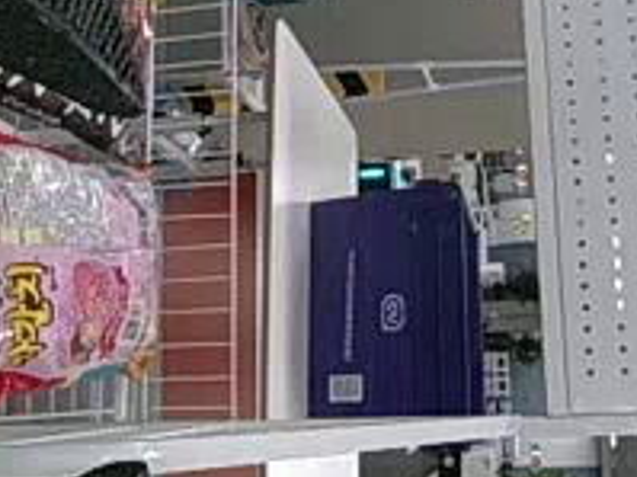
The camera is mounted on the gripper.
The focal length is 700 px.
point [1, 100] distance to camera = 0.45 m
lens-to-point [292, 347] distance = 1.37 m
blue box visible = yes
